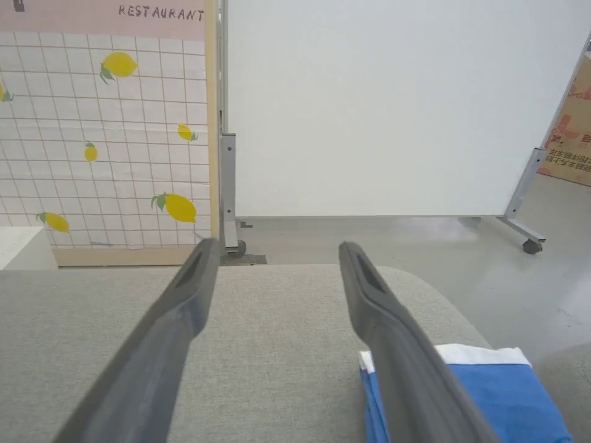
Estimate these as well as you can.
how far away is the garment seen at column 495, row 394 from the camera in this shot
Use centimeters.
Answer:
21.2
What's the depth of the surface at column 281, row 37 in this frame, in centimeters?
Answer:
78.8
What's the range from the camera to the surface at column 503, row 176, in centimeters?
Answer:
115.0
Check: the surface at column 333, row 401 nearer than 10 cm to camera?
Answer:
No
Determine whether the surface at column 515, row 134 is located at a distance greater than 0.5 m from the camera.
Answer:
Yes
